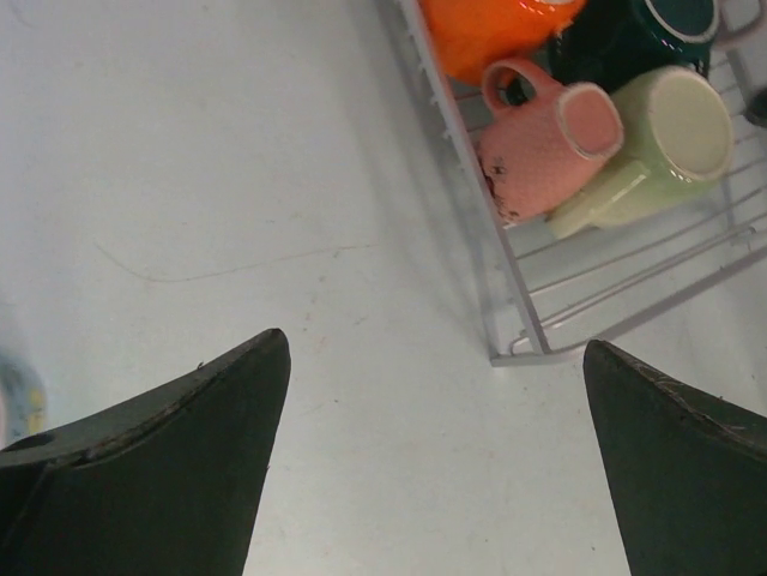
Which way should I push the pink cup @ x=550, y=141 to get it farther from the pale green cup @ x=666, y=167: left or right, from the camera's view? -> left
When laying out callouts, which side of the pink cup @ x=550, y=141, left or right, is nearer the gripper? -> left
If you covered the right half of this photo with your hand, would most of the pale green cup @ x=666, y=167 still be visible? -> no
